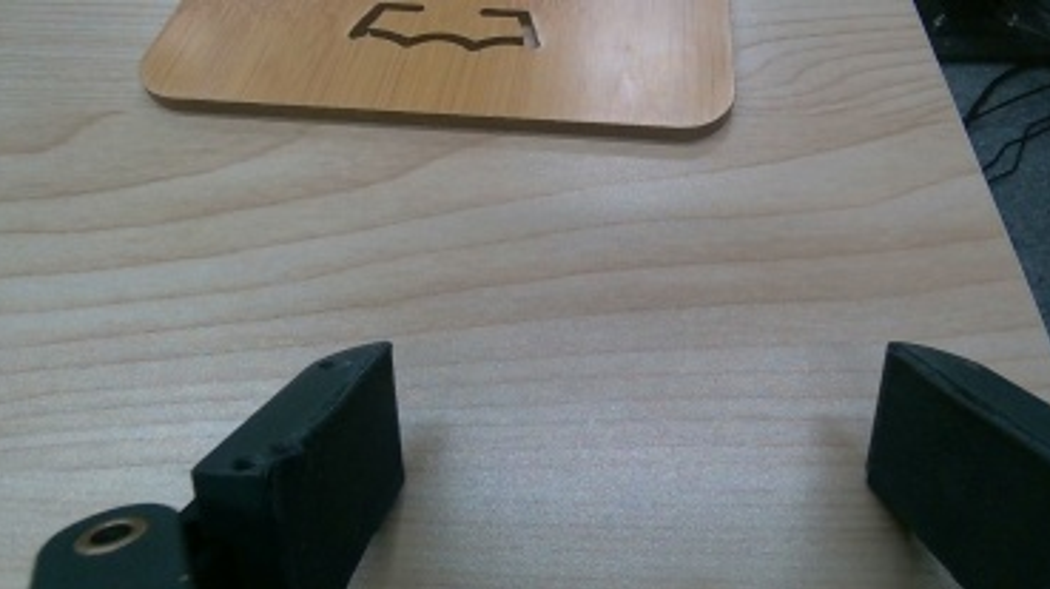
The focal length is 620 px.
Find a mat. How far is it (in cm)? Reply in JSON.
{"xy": [453, 49], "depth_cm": 14.9}
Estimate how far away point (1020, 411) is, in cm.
6.9
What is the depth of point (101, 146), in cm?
13.8
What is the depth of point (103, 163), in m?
0.136
